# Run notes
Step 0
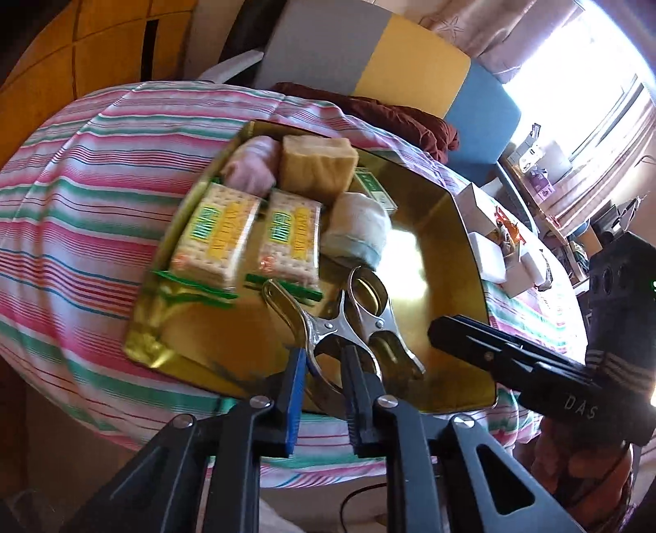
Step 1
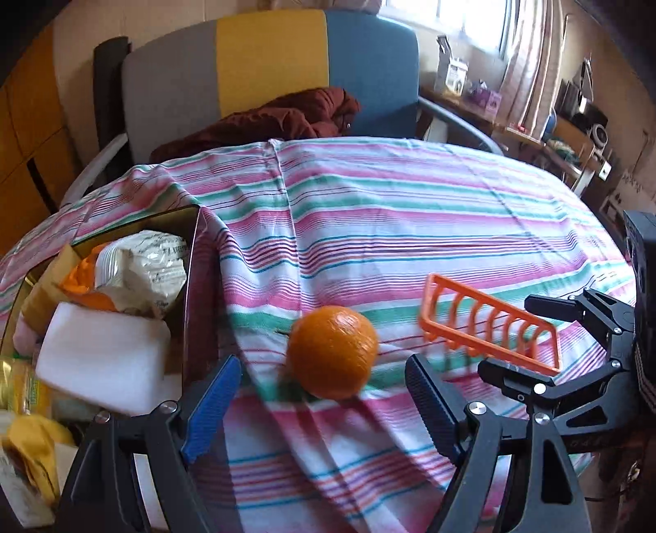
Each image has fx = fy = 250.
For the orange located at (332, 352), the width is 4.6 cm.
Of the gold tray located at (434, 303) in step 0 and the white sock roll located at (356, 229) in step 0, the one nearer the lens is the white sock roll.
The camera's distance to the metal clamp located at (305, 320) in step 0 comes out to 14.5 cm.
